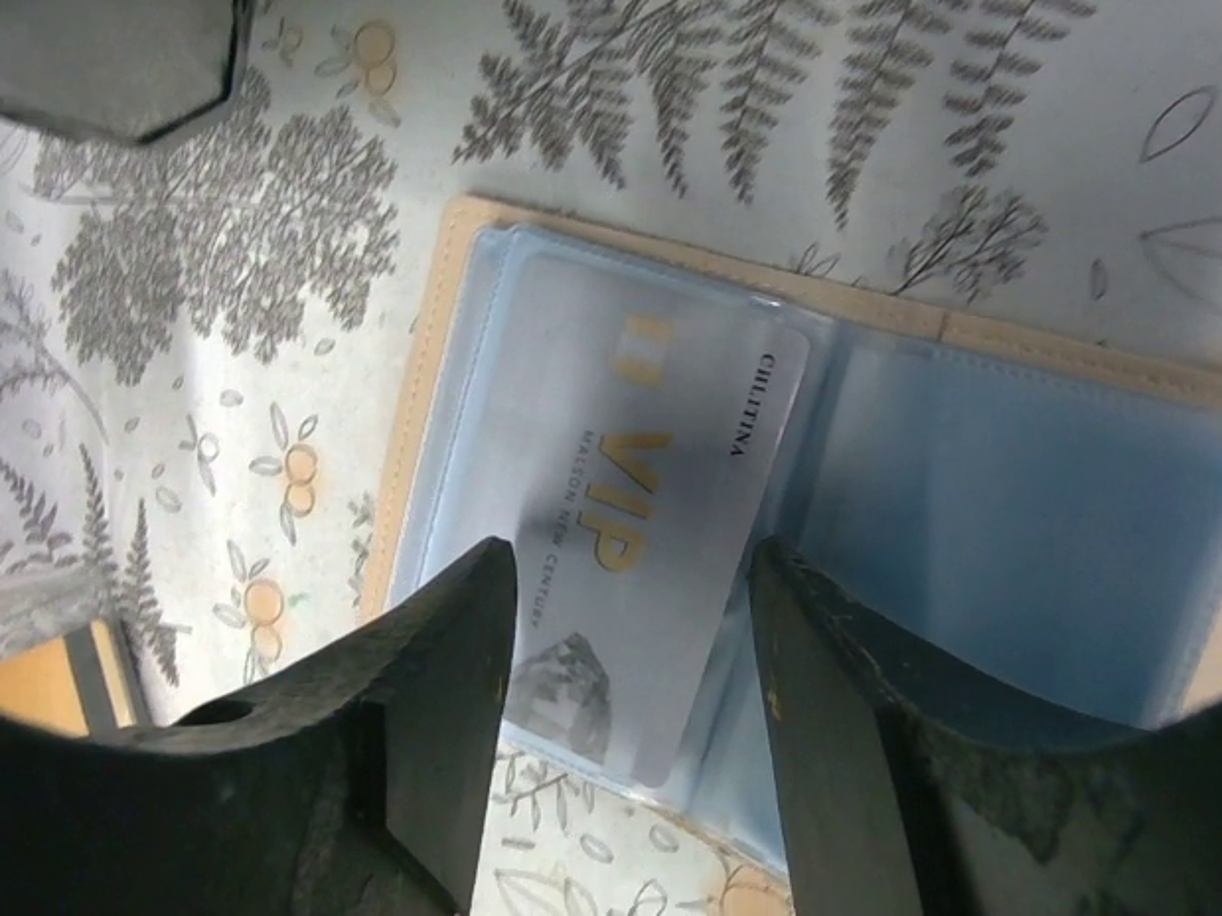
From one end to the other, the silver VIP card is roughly 9 cm.
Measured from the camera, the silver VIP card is 16 cm away.
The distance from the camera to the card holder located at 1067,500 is 13 cm.
